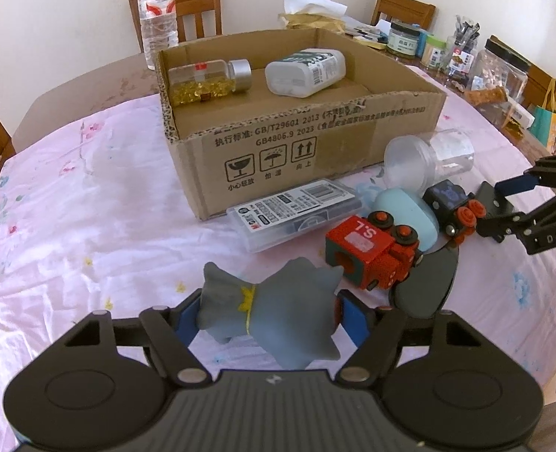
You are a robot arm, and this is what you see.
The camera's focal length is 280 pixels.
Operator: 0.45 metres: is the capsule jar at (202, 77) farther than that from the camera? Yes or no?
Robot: No
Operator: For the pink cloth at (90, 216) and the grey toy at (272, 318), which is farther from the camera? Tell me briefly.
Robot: The pink cloth, I'd say.
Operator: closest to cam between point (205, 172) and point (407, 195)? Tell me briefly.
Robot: Closer: point (205, 172)
